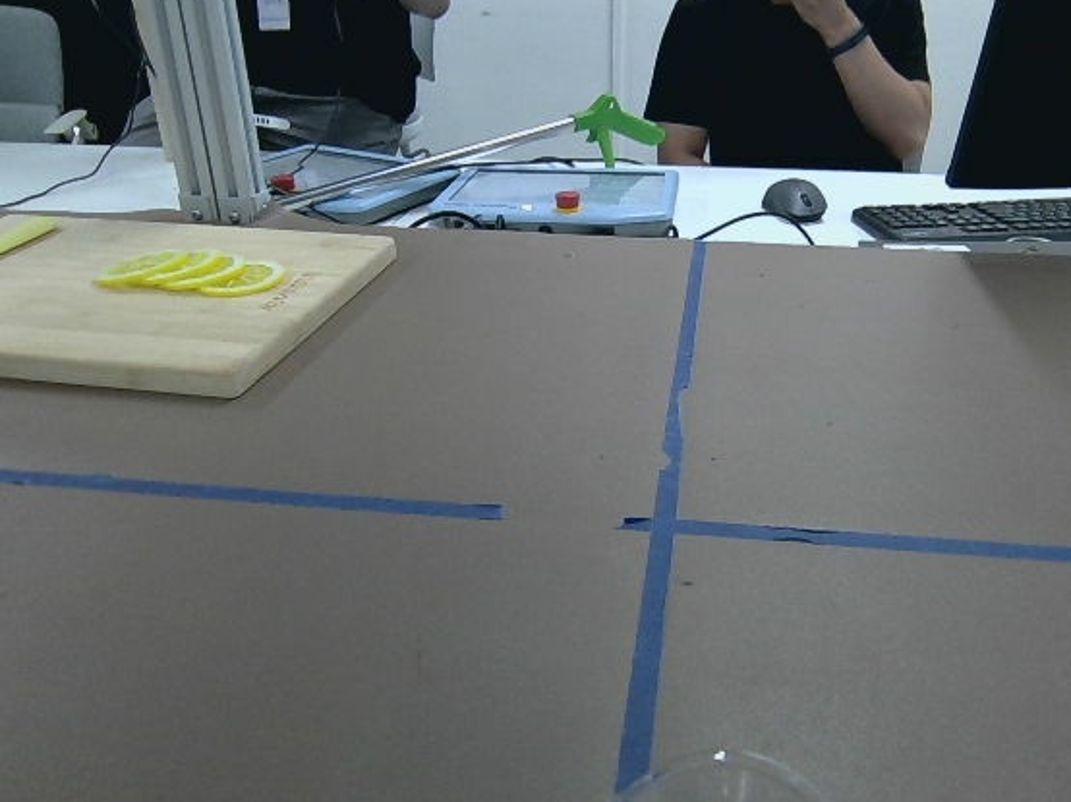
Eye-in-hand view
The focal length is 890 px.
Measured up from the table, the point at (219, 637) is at 0.0 cm.
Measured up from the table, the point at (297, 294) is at 1.8 cm.
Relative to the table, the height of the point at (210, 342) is 1.8 cm.
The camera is 23.1 cm above the table.
